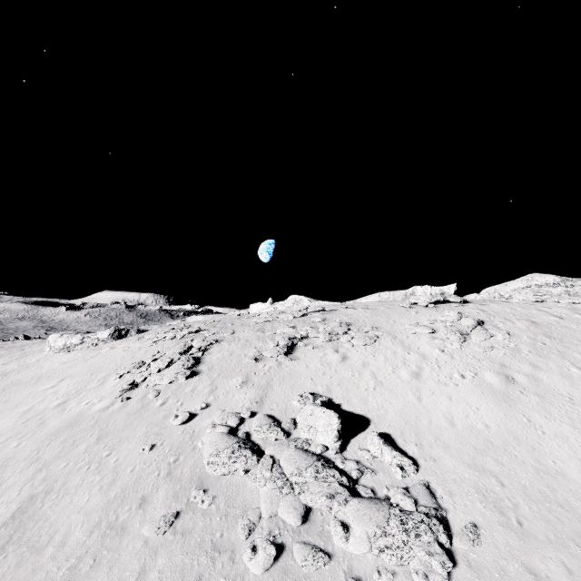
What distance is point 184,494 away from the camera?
11.0 meters

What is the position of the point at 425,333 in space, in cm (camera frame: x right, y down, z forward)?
(998, 319, 2152)

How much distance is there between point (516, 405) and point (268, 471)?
473 inches

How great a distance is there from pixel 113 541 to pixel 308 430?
7.75 meters

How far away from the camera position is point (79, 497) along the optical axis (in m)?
11.4

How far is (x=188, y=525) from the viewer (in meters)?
9.82

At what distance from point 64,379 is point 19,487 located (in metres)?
13.8

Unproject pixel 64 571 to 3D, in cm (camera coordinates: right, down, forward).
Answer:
(-682, 849, 878)

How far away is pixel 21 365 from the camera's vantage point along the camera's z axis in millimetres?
32375

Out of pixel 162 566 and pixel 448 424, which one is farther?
pixel 448 424

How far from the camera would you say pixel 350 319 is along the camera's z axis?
85.9ft

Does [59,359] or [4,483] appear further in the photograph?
[59,359]

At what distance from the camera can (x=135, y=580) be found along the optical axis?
837cm

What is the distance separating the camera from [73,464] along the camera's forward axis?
13188 millimetres

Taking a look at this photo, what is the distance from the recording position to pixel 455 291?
35719mm

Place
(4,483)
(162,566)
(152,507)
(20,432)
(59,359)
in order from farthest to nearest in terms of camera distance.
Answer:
1. (59,359)
2. (20,432)
3. (4,483)
4. (152,507)
5. (162,566)

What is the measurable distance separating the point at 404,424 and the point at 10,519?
53.1 ft

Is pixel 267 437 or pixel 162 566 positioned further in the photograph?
pixel 267 437

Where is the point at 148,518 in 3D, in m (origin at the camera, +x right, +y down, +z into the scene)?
(-4.99, 8.01, 10.20)

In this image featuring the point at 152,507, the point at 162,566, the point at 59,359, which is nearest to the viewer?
the point at 162,566

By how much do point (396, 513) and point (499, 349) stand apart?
45.1 feet

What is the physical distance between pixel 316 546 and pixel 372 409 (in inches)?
274

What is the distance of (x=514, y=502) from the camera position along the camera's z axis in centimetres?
959
